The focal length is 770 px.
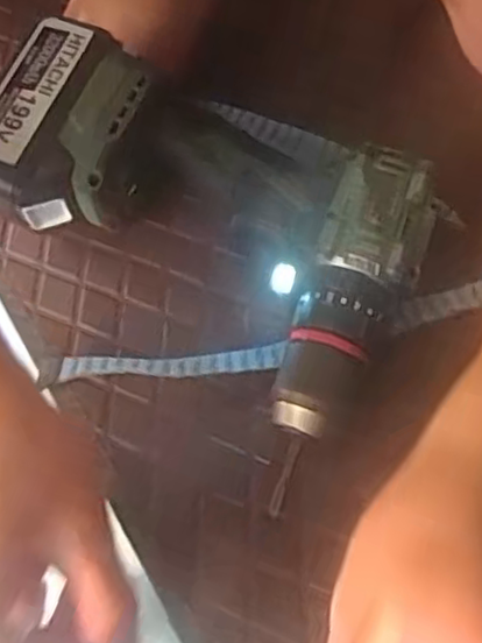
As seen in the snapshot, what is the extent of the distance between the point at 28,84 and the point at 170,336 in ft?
0.521

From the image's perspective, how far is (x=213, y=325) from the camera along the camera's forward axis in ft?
1.414

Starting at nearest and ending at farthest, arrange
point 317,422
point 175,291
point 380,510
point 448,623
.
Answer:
point 448,623
point 380,510
point 317,422
point 175,291

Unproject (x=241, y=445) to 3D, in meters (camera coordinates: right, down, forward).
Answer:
(0.000, 0.062, 0.405)

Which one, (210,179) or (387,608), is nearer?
(387,608)

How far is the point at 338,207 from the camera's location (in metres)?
0.401

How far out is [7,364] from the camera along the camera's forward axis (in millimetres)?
294

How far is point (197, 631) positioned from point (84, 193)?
220 millimetres

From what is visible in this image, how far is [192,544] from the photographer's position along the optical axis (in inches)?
15.02

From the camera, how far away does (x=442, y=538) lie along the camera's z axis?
27.5cm

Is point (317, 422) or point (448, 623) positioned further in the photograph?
point (317, 422)

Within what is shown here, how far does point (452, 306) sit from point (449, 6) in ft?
0.706

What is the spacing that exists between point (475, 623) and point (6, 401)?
0.176m

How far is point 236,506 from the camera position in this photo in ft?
1.280

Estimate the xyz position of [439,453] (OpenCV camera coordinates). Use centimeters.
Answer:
(7.3, 4.8, 29.4)

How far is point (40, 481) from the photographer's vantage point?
0.284 meters

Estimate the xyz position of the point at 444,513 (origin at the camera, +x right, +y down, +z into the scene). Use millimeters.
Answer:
(71, 65, 280)

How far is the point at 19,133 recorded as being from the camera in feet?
1.297

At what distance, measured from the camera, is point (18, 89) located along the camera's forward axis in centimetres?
40.1

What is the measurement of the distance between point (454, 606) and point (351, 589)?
0.040 meters

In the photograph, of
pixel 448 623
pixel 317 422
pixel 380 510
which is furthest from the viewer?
pixel 317 422

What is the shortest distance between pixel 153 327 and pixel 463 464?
7.91 inches

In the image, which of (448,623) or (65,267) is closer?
(448,623)
